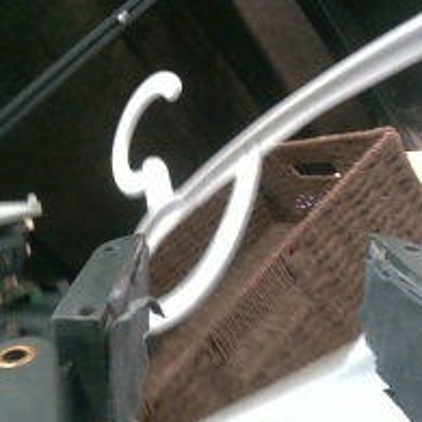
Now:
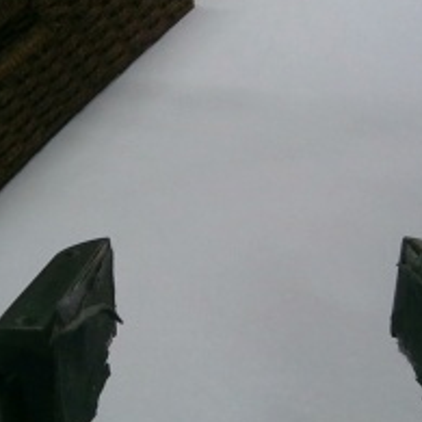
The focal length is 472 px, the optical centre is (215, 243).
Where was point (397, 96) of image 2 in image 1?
out of view
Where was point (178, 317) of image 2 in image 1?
out of view
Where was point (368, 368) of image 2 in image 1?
out of view
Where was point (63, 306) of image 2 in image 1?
on the gripper
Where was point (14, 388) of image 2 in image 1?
on the gripper
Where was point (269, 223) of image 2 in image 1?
out of view
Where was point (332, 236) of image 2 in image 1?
out of view
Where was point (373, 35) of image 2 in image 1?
out of view
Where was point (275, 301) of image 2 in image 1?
out of view
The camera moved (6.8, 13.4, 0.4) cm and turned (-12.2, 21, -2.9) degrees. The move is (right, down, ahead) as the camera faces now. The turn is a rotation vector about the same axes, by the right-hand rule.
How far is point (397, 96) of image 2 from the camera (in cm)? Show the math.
Match in image 1: out of view, so can't triangulate
Depth by eye ~ 27.7 cm
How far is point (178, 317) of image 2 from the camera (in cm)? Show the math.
Match in image 1: out of view, so can't triangulate
Depth by eye ~ 24.0 cm
